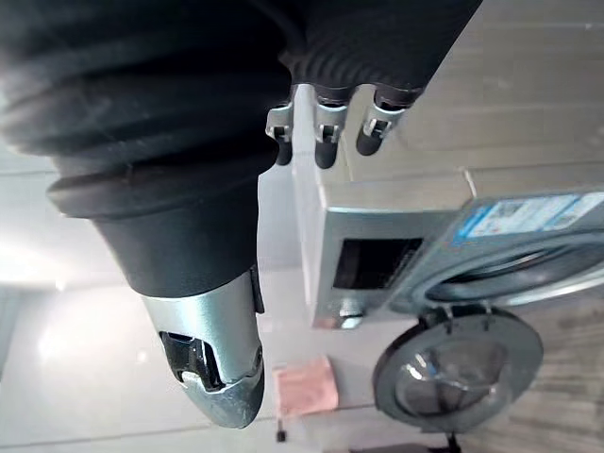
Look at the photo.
Can you tell how far the spot at pixel 231,327 is from the camera, in millimeters? Digits only. -> 71
Distance of the spot at pixel 183,189 from the lens, in millimeters? Digits only. -> 50
I'd like the distance from the camera to the spot at pixel 83,94. (in millimeters) Digits only. -> 40
Please compute the straight-line distance between the spot at pixel 383,75 and the spot at pixel 414,204. (in millimeters) Digits only. -> 182
In this picture, how far from the camera is the spot at pixel 383,75, in millimeters? Digits only. -> 79
how far away is the spot at pixel 507,326 from the camera in this shot
(in millimeters) Digits only. -> 576
How distant is the spot at pixel 183,189 from the spot at pixel 558,208, in millimeters? Digits only. -> 346
